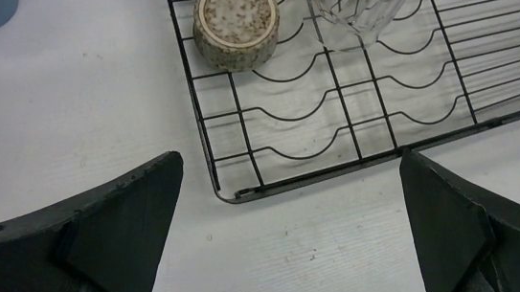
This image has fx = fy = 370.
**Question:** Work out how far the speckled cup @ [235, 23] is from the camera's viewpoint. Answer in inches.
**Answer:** 11.2 in.

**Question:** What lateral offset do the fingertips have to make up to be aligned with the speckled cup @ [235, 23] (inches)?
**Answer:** Left 1.8 in.

